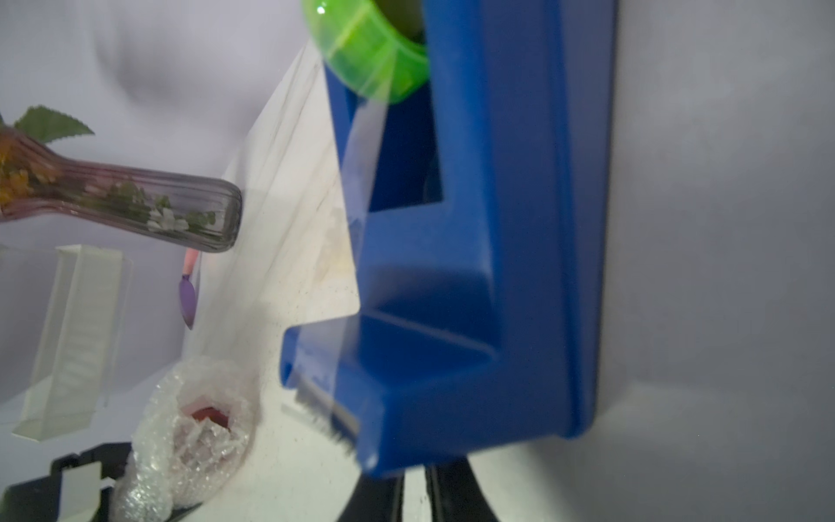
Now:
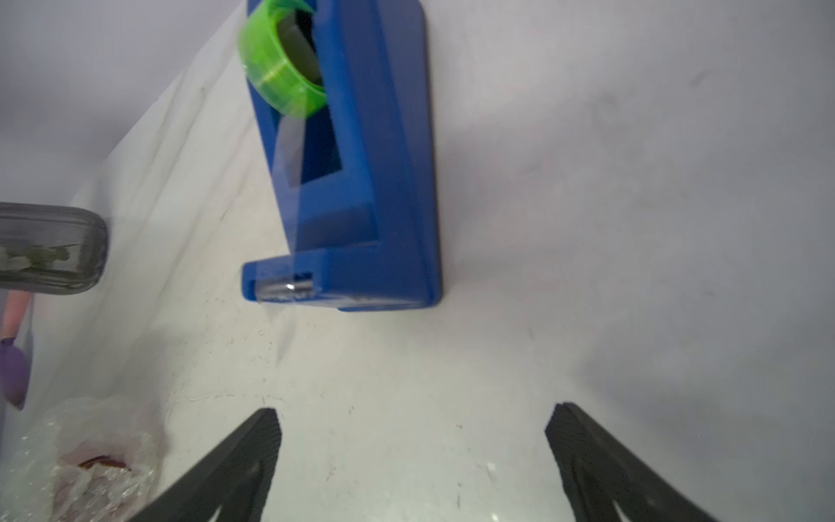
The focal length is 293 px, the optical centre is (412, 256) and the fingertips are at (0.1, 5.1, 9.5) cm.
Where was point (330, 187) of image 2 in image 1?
[419, 226]
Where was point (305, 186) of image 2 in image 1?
[377, 216]
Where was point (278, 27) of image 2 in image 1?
out of view
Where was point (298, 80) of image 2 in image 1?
[386, 37]
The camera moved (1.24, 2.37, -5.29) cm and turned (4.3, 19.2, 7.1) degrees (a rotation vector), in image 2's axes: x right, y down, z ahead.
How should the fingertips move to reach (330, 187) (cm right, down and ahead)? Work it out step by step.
Match in image 1: (419, 226)
Lens distortion: small
With the camera's turn undone = (419, 226) rotated by (-4.3, -19.2, -7.1) degrees = (316, 253)
Disparity in y = 253 - 187 = 66 px
Pixels from centre = 253 - 256 = -3 px
Depth = (focal length * move down - pixels from centre * move ahead) / disparity = (293 * 2.37 - (-3) * (-5.29)) / 66 = (694.41 - 15.87) / 66 = 678.54 / 66 = 10.3 cm
Right of the camera = (x - centre x) * depth / focal length = (330 - 412) * 10.3 / 293 = -2.9 cm
Down from the camera = (y - centre y) * depth / focal length = (187 - 256) * 10.3 / 293 = -2.4 cm
Offset = (right, down, depth) - fingertips = (-2.9, -2.4, 10.3) - (0.1, 5.1, 9.5) = (-3.0, -7.5, 0.8) cm
Is that point where the fingertips would close? no
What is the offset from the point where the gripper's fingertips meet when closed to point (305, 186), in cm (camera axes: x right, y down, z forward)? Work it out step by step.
Match in image 1: (377, 216)
Lens distortion: small
With the camera's turn undone = (377, 216) rotated by (-4.3, -19.2, -7.1) degrees = (266, 247)
Disparity in y = 247 - 186 = 61 px
Pixels from centre = 247 - 256 = -9 px
Depth = (focal length * move down - pixels from centre * move ahead) / disparity = (293 * 2.37 - (-9) * (-5.29)) / 61 = (694.41 - 47.61) / 61 = 646.8 / 61 = 10.6 cm
Right of the camera ~ -3.9 cm
Down from the camera ~ -2.3 cm
Offset = (right, down, depth) - fingertips = (-3.9, -2.3, 10.6) - (0.1, 5.1, 9.5) = (-4.0, -7.4, 1.1) cm
Is that point where the fingertips would close? no
